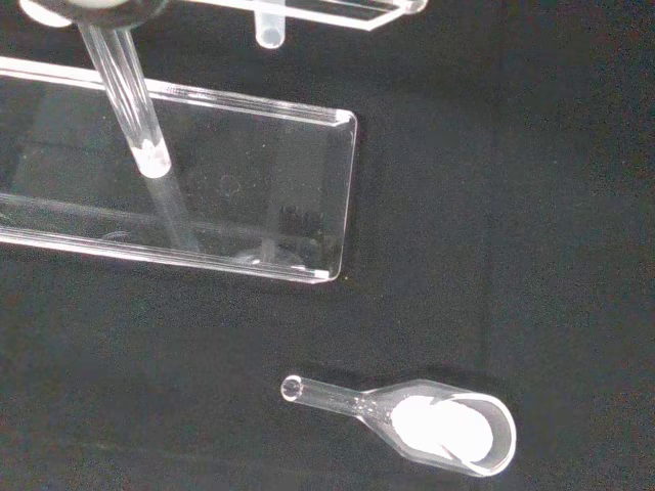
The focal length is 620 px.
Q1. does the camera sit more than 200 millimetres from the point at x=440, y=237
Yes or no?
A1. Yes.

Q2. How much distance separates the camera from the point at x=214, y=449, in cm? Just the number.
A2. 27.7

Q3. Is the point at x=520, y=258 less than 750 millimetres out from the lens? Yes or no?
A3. Yes.

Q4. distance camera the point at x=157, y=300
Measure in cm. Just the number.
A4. 29.7

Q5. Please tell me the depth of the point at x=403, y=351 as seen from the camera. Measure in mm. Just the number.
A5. 300

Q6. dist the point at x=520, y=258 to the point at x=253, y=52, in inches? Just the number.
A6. 7.2

